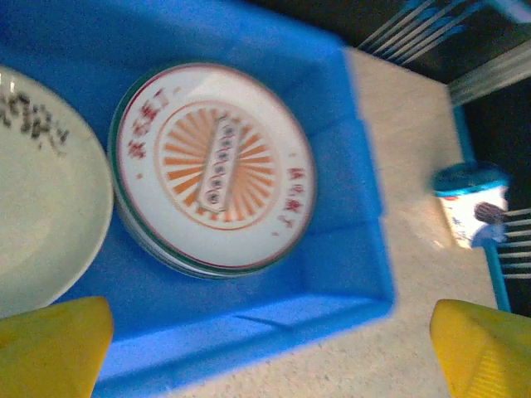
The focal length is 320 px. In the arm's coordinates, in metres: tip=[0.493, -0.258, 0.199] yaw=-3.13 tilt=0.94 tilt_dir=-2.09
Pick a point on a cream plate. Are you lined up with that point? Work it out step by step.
Cream plate: pixel (41, 215)
Going straight down, the gripper lands at: (132, 304)
Gap right in the image: about -0.065 m
Gap up in the image: about 0.052 m
Image right, in the arm's axes = (cos(yaw), sin(yaw)) = (cos(-3.13), sin(-3.13)) = (-1.000, -0.012)
Image up, in the arm's axes = (-sin(yaw), cos(yaw)) = (0.012, -1.000)
Move = gap right * image right + gap up * image up = -0.065 * (-1.000, -0.012) + 0.052 * (0.012, -1.000) = (0.066, -0.051) m
New position = tip + move = (0.493, -0.258) + (0.066, -0.051) = (0.559, -0.309) m
Length of the move = sqrt(0.066^2 + (-0.051)^2) = 0.083 m
Lined up (within 0.02 m)? 0.083 >= 0.02, so no
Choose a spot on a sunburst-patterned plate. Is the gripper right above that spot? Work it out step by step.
Sunburst-patterned plate: pixel (214, 166)
Going straight down, the gripper lands at: (132, 304)
Gap right in the image: about 0.043 m
Gap up in the image: about 0.108 m
Image right, in the arm's axes = (cos(yaw), sin(yaw)) = (cos(-3.13), sin(-3.13)) = (-1.000, -0.012)
Image up, in the arm's axes = (-sin(yaw), cos(yaw)) = (0.012, -1.000)
Move = gap right * image right + gap up * image up = 0.043 * (-1.000, -0.012) + 0.108 * (0.012, -1.000) = (-0.042, -0.109) m
New position = tip + move = (0.493, -0.258) + (-0.042, -0.109) = (0.451, -0.367) m
Length of the move = sqrt((-0.042)^2 + (-0.109)^2) = 0.117 m
Lined up (within 0.02 m)? 0.117 >= 0.02, so no
